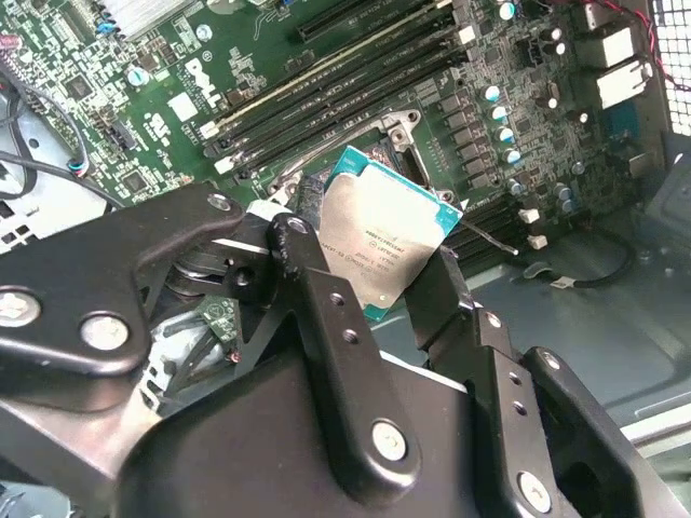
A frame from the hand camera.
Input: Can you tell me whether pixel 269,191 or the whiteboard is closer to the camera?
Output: I can't answer that: there isn't a whiteboard in the photo.
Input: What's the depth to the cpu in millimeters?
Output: 137mm.
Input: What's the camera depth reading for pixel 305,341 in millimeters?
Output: 80mm.
